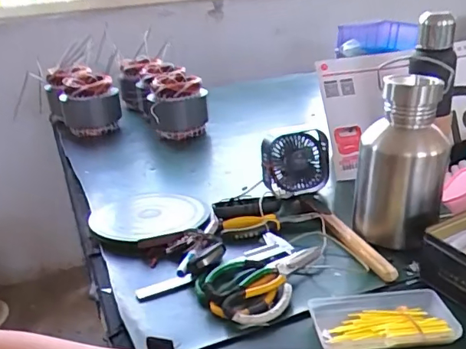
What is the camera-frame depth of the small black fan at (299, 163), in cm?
86.0
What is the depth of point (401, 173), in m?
0.657
